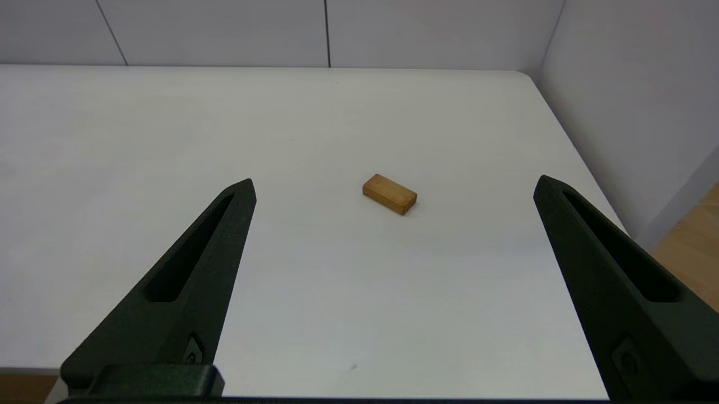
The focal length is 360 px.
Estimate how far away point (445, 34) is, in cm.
66.4
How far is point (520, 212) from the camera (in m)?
0.427
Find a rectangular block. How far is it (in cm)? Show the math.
Location: (389, 194)
Edges: (366, 181), (412, 206)
Span in the image = √((412 − 366)² + (206 − 181)²) = 52 px
Actual span ≈ 6.4 cm
Distance from the camera = focal length × actual span ÷ span in the image = 360 × 6.4 ÷ 52 = 44.3 cm
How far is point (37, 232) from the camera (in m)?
0.406
